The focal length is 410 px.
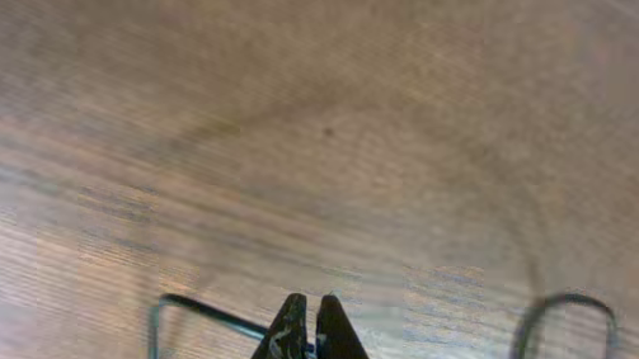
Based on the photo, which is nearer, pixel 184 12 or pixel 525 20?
pixel 184 12

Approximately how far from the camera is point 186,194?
0.155 metres

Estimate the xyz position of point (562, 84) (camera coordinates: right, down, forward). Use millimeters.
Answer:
(107, -42, 179)

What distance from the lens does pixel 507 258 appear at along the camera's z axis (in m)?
0.182

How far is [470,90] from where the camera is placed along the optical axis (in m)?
0.171

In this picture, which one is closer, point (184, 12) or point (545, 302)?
point (184, 12)

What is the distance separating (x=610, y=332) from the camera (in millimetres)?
196

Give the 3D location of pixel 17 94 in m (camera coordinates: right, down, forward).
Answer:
(-0.104, -0.029, 0.141)

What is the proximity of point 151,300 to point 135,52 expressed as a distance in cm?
9.2

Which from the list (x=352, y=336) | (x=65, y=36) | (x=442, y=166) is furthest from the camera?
(x=442, y=166)

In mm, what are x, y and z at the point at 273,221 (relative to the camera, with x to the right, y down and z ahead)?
(-18, 16, 162)

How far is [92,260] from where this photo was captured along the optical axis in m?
0.151

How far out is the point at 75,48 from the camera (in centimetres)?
14.3

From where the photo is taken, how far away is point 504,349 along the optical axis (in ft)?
0.612

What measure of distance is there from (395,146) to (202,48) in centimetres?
8.3

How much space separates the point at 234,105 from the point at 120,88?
4.1cm

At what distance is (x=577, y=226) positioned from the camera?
18.7 centimetres

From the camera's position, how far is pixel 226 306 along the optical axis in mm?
162

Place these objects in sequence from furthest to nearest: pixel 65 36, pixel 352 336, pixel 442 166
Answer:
pixel 442 166 → pixel 65 36 → pixel 352 336

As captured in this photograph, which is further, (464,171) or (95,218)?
(464,171)

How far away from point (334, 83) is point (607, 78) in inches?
4.99

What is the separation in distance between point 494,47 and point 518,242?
0.086m

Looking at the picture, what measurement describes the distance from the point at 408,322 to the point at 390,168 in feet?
0.220
